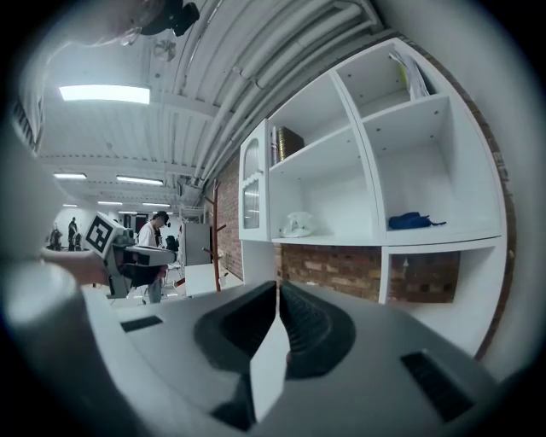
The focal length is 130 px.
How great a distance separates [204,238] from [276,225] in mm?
2437

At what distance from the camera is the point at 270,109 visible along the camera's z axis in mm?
1175

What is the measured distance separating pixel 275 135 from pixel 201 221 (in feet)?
12.63

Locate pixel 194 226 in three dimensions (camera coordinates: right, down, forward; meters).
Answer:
(-1.652, 0.184, 2.369)

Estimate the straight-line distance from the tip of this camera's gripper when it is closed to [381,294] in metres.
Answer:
0.31

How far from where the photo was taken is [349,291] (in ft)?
1.79

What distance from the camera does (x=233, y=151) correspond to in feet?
6.21

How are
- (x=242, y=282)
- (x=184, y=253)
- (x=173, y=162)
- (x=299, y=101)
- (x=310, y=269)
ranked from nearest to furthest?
(x=299, y=101) → (x=310, y=269) → (x=242, y=282) → (x=184, y=253) → (x=173, y=162)

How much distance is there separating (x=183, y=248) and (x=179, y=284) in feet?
2.68

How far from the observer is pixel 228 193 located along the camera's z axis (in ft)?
6.29

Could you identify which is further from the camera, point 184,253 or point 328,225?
point 184,253

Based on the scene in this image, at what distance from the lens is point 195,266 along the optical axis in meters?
1.95

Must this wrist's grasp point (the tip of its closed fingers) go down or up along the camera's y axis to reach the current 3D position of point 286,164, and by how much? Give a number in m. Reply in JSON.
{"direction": "up", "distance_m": 0.275}

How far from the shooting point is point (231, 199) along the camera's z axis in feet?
5.86

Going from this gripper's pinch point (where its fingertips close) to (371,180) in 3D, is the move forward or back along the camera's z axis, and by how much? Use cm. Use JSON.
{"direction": "forward", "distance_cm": 15.3}

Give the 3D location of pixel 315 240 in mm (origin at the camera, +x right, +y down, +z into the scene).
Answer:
(122, 70, 382)

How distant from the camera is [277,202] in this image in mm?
594

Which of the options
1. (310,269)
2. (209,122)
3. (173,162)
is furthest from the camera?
(173,162)

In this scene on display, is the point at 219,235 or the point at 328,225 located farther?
the point at 219,235

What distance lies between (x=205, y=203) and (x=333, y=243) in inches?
144.89

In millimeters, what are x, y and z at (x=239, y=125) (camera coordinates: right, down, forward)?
(-471, -1201, 1448)

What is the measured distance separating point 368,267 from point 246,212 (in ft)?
2.21

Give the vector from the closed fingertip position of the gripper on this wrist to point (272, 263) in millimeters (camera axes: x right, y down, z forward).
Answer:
(-12, 269, 770)

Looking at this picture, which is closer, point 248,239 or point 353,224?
point 353,224

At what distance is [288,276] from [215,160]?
2176 mm

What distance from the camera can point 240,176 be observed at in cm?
79.3

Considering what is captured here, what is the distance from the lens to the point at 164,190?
3.65m
